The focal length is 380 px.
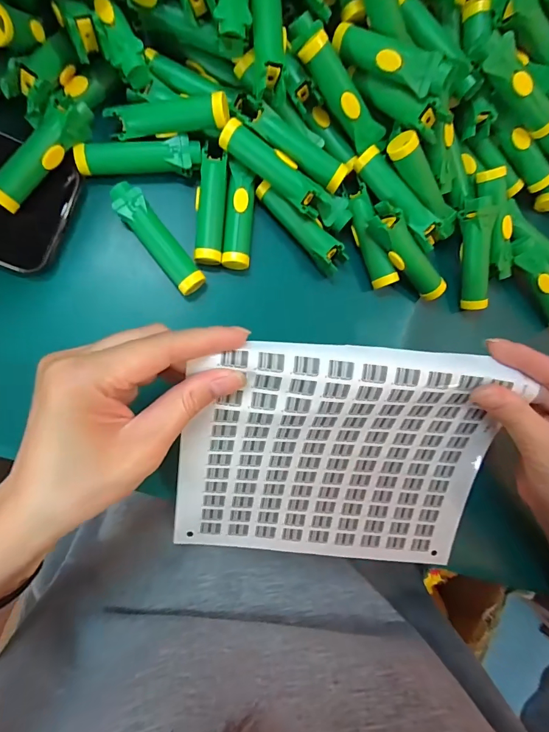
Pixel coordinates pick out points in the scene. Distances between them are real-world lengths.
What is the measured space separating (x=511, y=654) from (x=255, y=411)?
80.8 cm

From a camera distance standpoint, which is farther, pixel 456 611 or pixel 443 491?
pixel 456 611

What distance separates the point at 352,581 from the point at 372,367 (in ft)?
0.686

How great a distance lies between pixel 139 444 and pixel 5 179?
18.5cm

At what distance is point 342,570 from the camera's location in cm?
32.4

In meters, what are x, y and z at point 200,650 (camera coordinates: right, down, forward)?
(-0.043, 0.166, 0.221)

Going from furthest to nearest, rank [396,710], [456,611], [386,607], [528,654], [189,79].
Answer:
[456,611] > [528,654] > [386,607] > [189,79] > [396,710]

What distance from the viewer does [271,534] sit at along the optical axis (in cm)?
27.9

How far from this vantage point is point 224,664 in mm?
217

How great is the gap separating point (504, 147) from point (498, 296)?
113 millimetres

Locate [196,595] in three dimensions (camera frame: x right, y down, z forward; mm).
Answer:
(-59, 174, 286)

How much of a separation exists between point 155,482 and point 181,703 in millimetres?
124

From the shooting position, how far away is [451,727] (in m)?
0.196

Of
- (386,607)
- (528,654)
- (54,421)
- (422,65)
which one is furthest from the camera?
(528,654)

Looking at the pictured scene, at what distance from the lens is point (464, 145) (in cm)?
28.8

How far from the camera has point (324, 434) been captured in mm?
242

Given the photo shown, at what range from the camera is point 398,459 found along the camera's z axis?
26.3cm

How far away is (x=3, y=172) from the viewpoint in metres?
0.228

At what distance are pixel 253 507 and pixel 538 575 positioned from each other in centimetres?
24.0

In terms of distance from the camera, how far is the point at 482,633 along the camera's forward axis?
0.729 meters

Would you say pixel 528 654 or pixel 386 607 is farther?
pixel 528 654

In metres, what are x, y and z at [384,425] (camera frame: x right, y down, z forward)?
(0.071, 0.038, 0.243)
